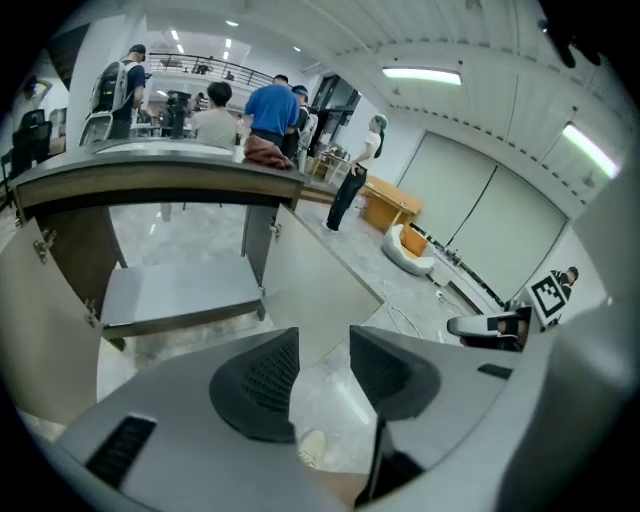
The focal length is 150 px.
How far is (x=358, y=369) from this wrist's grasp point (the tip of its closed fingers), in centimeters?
4.0

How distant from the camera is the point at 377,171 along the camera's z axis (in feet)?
11.458

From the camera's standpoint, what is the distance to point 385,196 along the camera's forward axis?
2.812 meters

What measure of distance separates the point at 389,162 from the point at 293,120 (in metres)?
2.819

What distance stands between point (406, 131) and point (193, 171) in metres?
4.395

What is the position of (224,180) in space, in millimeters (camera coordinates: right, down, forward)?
(-221, -164, 287)

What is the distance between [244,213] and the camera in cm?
161.7

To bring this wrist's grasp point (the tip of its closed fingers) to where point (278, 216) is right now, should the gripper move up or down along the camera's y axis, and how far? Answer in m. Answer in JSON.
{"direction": "up", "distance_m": 0.160}

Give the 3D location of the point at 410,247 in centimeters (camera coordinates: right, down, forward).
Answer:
(144.6, -9.1, 227.8)

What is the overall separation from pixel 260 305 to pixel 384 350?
76.2cm

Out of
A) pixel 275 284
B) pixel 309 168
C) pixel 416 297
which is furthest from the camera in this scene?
pixel 309 168

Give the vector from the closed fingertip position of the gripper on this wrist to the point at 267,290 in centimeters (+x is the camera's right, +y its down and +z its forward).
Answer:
(-22.0, 9.2, 44.6)

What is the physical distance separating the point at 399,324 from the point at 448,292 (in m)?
1.905

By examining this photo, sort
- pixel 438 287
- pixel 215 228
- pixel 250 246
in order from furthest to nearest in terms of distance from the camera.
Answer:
1. pixel 438 287
2. pixel 215 228
3. pixel 250 246

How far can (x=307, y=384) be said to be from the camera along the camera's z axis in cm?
59.6

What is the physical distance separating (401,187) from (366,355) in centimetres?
398.3

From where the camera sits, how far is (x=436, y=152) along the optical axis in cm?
249.9

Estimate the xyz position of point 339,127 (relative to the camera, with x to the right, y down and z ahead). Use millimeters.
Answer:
(592, -4373, 4344)

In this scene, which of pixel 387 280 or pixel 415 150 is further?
pixel 415 150

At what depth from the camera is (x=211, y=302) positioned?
538mm

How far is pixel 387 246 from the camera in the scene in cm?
225.2

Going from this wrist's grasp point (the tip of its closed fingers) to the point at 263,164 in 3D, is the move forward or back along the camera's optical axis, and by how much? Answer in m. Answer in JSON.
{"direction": "forward", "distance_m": 0.225}

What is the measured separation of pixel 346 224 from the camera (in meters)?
2.671

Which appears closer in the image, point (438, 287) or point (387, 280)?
point (387, 280)

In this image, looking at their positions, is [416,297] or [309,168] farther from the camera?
[309,168]

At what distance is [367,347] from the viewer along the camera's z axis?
0.278ft

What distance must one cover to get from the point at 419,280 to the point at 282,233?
2372 mm
